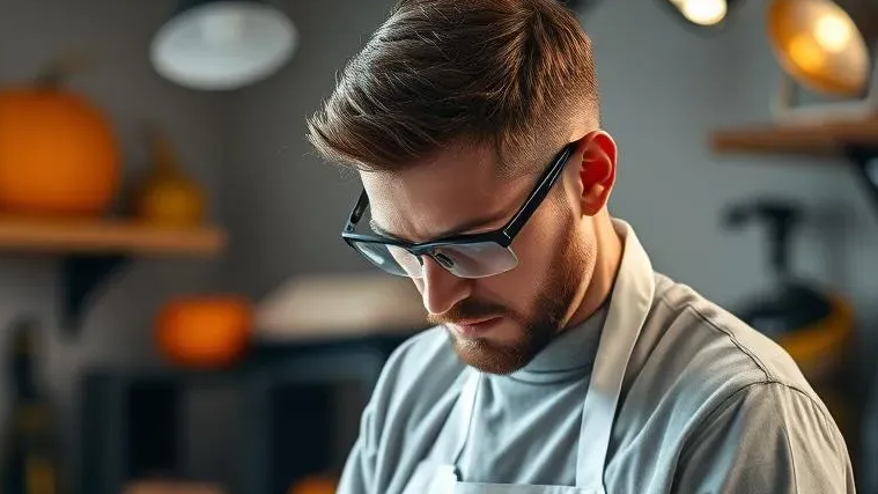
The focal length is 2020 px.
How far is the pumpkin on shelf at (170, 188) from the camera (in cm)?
524.2
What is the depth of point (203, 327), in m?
5.24
